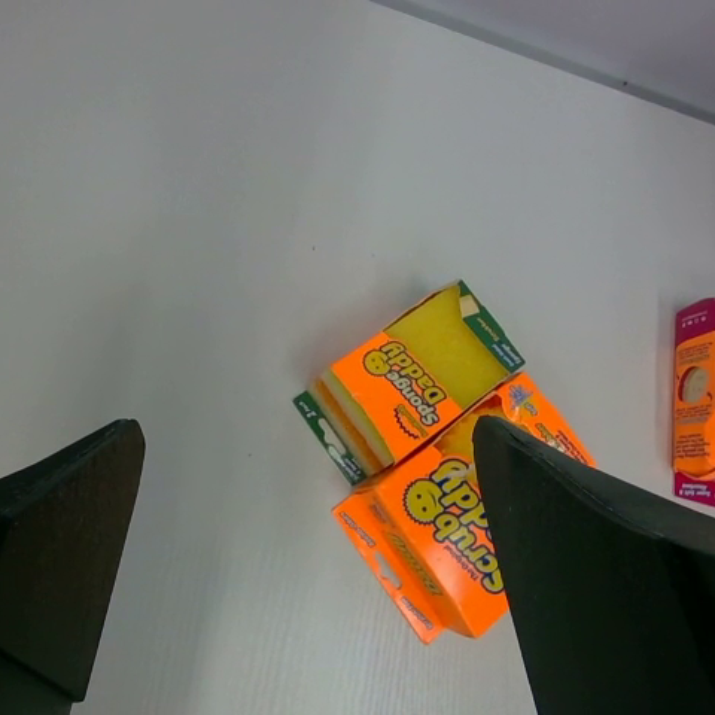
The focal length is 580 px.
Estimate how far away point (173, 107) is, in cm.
42.4
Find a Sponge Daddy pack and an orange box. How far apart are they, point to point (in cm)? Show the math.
Sponge Daddy pack: pixel (395, 391), depth: about 34.8 cm
Orange box: pixel (416, 520), depth: about 33.8 cm
Offset across the image: about 7.6 cm
Depth offset = 34.8 - 33.8 = 1.0 cm
Straight-line distance = sqrt(offset across the image^2 + depth offset^2) = sqrt(7.6^2 + 1.0^2) = 7.7 cm
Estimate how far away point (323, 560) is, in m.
0.361
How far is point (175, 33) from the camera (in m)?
0.443
